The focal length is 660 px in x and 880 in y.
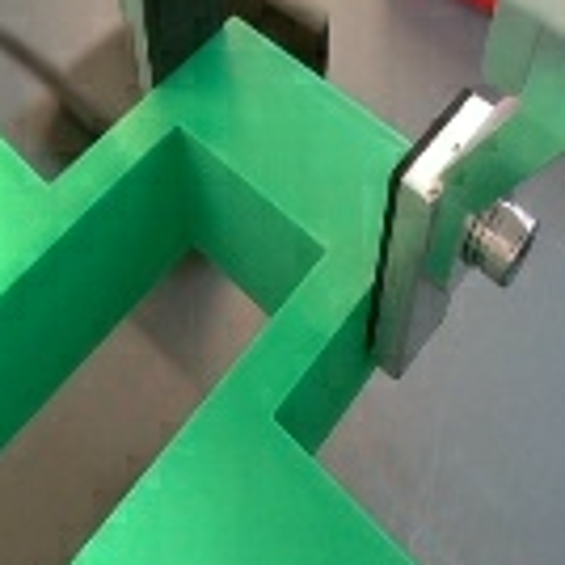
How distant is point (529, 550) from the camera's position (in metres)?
0.212

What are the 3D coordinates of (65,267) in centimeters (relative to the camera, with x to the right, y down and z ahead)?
(-4.7, -0.2, 14.0)

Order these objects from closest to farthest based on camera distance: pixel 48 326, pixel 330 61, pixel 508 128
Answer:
pixel 508 128
pixel 48 326
pixel 330 61

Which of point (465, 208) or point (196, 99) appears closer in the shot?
point (465, 208)

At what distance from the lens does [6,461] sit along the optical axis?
0.226m

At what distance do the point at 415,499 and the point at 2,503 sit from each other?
5.57 inches

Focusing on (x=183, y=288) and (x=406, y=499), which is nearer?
(x=406, y=499)

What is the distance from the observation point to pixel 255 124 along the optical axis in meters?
0.151

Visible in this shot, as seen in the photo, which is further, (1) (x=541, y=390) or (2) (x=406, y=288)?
(1) (x=541, y=390)

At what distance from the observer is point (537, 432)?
9.25 inches

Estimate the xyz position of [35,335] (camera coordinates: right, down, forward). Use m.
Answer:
(-0.054, 0.009, 0.141)

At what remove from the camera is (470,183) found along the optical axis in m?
0.112

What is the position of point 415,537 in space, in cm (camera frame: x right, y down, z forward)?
(4.4, 6.3, 21.4)

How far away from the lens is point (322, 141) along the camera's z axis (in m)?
0.148

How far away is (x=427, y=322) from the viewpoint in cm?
13.3

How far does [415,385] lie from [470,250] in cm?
13.1

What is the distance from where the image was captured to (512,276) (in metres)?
0.122

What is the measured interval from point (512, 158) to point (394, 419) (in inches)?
5.54

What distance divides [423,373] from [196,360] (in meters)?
0.086

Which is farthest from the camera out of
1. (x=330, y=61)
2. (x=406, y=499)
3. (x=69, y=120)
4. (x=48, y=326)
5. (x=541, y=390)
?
(x=330, y=61)

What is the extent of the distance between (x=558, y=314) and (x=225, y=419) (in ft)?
0.621

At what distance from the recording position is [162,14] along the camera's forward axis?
0.150 m
